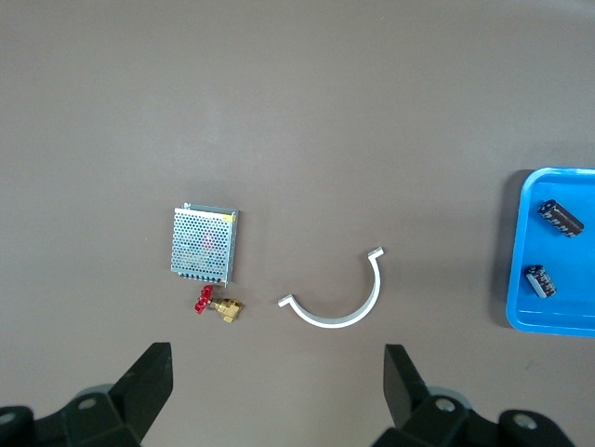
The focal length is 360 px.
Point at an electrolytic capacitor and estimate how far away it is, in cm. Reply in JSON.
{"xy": [552, 211], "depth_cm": 55.3}
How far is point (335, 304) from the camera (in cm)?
63.2
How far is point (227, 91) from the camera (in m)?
0.599
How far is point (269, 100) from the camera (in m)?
0.595
